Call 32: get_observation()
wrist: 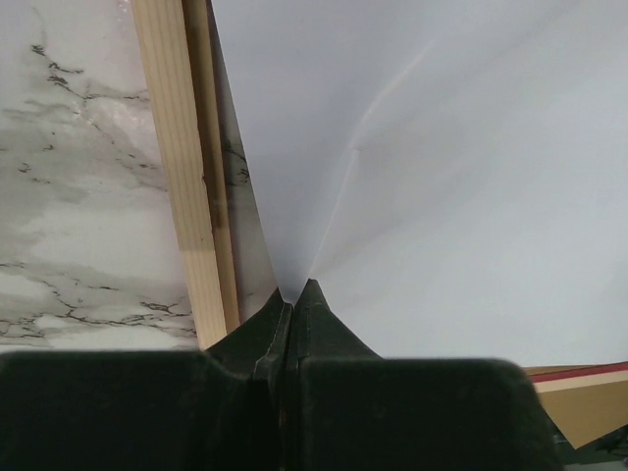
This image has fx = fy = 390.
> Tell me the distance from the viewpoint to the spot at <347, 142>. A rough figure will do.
169 mm
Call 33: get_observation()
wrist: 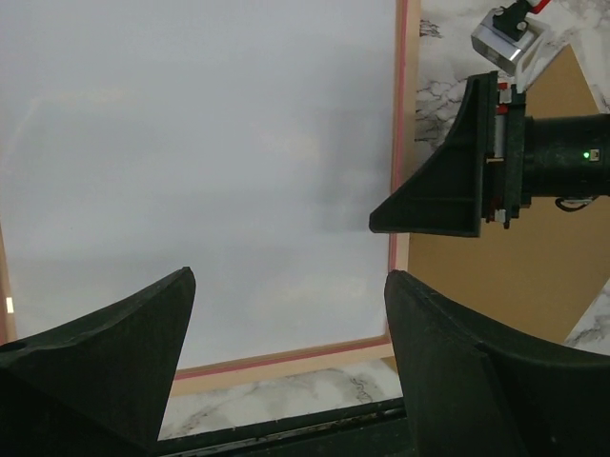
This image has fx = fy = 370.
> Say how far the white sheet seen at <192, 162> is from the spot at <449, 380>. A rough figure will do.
256 mm
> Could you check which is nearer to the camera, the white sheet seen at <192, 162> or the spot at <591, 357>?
the spot at <591, 357>
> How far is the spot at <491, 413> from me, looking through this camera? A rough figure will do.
66 mm
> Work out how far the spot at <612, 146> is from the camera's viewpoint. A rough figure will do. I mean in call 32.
194 mm
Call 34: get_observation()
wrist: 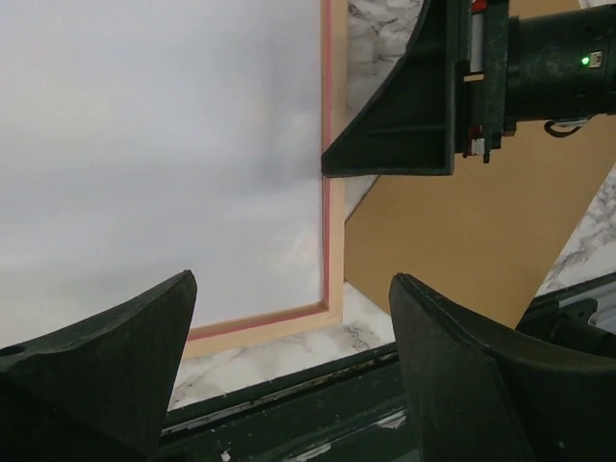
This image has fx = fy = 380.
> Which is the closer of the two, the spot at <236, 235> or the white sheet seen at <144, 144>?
the white sheet seen at <144, 144>
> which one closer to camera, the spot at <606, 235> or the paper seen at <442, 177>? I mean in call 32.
the paper seen at <442, 177>
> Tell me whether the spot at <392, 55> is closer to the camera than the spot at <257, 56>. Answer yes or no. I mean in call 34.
no
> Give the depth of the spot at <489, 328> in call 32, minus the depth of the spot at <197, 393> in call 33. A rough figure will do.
-58 mm
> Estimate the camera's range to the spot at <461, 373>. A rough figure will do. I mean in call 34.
82 mm
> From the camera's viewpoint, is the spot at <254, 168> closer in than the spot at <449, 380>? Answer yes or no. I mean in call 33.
no
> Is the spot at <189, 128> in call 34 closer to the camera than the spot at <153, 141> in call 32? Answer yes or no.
no
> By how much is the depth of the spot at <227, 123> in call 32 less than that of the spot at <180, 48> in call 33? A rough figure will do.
122 mm
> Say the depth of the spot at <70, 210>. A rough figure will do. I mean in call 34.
235 mm
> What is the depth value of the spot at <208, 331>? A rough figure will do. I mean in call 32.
202 mm
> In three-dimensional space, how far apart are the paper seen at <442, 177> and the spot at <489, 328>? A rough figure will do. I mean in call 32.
131 mm
